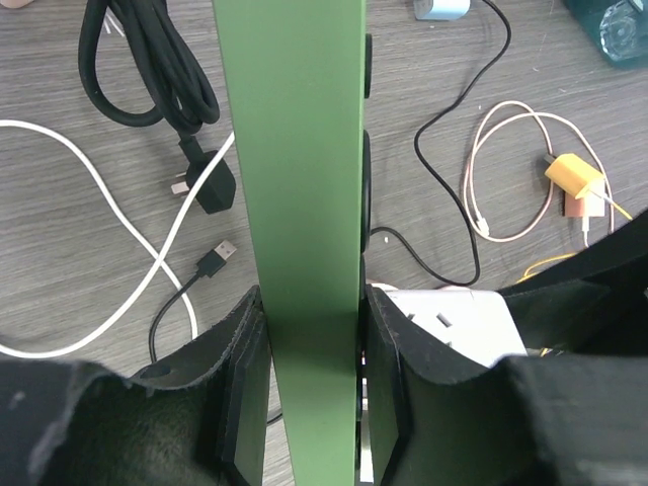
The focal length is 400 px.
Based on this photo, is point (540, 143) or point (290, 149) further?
point (540, 143)

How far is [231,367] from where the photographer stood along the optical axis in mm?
77

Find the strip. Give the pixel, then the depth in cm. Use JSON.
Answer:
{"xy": [299, 152], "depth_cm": 9.7}

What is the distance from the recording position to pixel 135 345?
278 millimetres

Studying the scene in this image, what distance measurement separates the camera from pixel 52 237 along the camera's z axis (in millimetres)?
254

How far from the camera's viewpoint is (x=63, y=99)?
0.830 ft

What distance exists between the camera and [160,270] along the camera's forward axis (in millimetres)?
283

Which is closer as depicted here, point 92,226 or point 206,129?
point 92,226

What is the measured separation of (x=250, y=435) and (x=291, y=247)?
49 mm

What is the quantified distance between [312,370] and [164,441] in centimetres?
8.4

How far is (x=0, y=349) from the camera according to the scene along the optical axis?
0.787ft

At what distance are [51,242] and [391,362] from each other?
0.26 meters

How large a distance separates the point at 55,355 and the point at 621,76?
664mm

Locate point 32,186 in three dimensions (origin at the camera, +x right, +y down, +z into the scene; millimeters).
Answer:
(-185, -37, 248)

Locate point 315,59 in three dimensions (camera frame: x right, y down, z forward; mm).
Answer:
(-2, -40, 84)

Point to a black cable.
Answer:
(152, 61)

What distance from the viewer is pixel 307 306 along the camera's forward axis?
12.0 cm

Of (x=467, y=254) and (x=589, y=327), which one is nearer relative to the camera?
(x=589, y=327)

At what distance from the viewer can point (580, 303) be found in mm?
182
